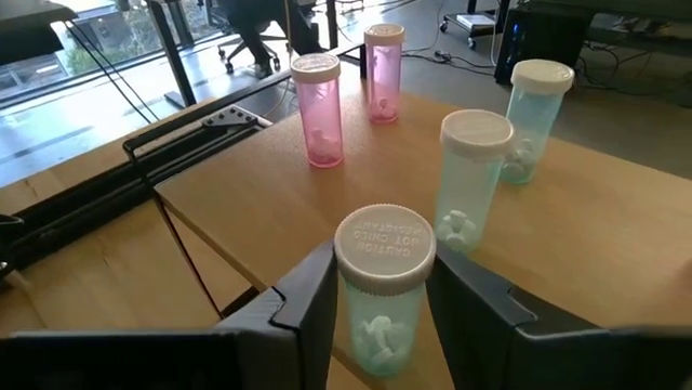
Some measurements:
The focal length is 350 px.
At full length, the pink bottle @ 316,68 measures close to 6.6 cm.
